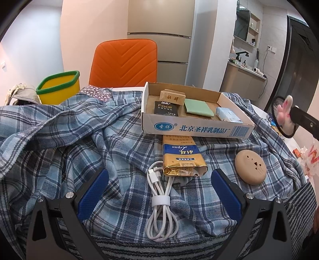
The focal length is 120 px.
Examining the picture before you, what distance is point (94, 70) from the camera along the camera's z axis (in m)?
0.530

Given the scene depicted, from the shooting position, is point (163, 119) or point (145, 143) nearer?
point (163, 119)

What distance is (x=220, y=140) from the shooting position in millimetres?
226

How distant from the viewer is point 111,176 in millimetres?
152

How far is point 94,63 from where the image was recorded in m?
0.514

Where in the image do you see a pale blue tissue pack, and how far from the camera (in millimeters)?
[227, 114], 259 millimeters

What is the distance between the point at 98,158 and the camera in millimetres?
182

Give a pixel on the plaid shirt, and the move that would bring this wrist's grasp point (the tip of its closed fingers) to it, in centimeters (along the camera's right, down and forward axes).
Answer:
(60,150), offset (-17.8, -0.5, 3.6)

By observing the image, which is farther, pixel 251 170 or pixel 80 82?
pixel 80 82

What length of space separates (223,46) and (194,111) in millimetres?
1146

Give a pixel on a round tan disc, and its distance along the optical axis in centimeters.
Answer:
[250, 170], 16.8 centimeters

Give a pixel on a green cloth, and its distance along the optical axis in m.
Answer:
[198, 107], 0.298 m

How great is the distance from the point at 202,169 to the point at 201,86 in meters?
1.278

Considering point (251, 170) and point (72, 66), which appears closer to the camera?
point (251, 170)

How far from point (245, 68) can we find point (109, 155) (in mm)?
1686

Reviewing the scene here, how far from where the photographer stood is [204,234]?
0.106 meters

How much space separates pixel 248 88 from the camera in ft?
4.013

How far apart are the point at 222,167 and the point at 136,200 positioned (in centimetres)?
15.5

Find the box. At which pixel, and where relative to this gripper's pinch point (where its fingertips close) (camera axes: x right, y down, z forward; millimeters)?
(191, 128), offset (55, -43, 71)

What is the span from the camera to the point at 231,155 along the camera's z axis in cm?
21.5

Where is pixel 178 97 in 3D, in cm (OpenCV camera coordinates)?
(4.3, -7.9, 25.7)

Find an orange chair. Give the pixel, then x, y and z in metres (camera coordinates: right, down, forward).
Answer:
(124, 62), at (-0.168, -0.351, 0.517)

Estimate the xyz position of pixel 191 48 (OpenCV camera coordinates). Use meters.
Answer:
(0.425, -1.090, 1.252)
